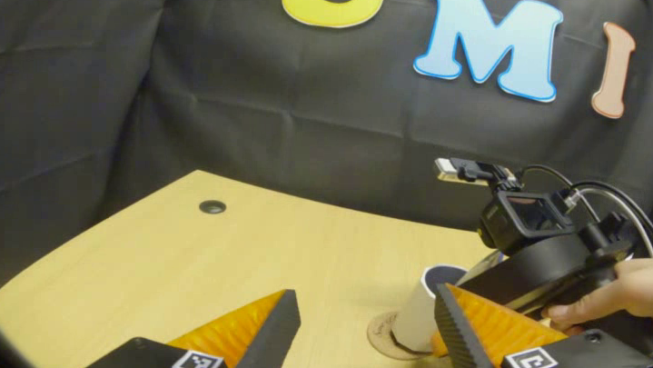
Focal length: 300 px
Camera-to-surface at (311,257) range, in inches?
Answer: The camera is 19.2 in from the surface at (311,257).
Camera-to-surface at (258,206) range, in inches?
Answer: The camera is 25.1 in from the surface at (258,206).
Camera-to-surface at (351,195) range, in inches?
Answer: The camera is 33.8 in from the surface at (351,195).
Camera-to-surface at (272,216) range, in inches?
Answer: The camera is 23.9 in from the surface at (272,216).
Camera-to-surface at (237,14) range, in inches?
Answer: The camera is 29.1 in from the surface at (237,14).
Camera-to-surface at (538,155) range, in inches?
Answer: The camera is 26.1 in from the surface at (538,155).
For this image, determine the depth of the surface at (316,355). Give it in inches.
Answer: The camera is 11.3 in from the surface at (316,355).
